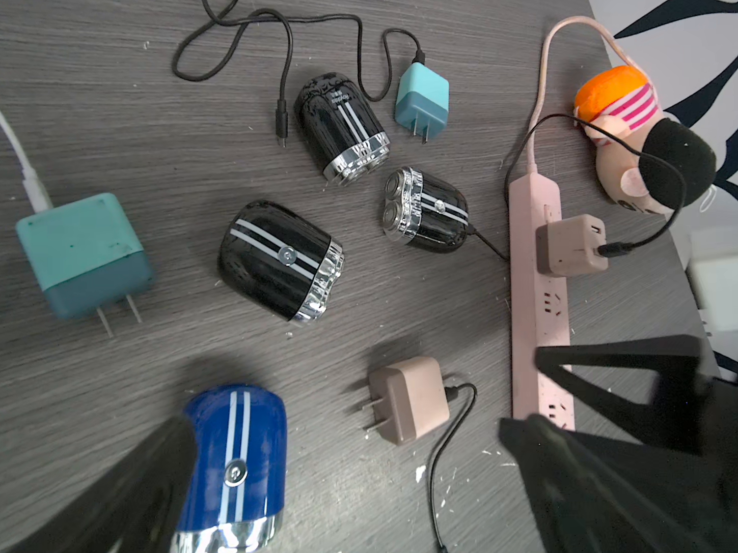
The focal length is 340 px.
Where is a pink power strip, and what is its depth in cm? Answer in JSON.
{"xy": [534, 287], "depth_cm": 29.9}
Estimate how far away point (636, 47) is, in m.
0.55
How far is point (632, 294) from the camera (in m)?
0.42
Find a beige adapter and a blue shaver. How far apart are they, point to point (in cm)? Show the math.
Beige adapter: pixel (572, 244), depth ≈ 27.7 cm
Blue shaver: pixel (237, 456), depth ≈ 15.8 cm
Offset in the image plane ≈ 25.0 cm
Depth offset = 27.7 − 15.8 = 11.9 cm
Total distance = √(offset in the image plane² + depth offset²) = √(25.0² + 11.9²) = 27.7 cm
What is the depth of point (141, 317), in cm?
18.3
